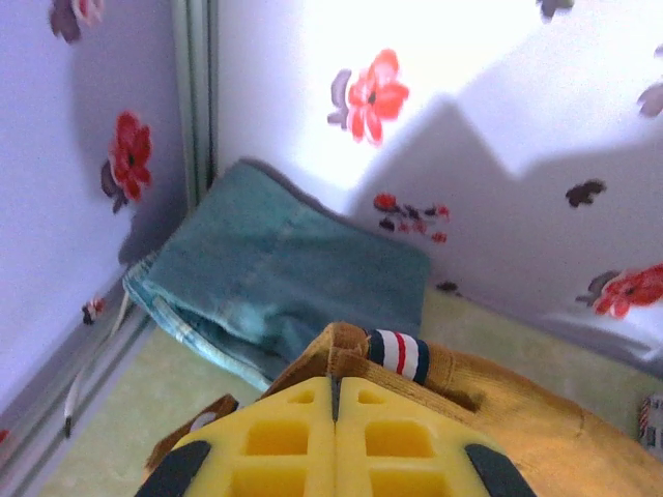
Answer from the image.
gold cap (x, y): Not in view
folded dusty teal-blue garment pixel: (281, 280)
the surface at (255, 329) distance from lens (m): 0.453
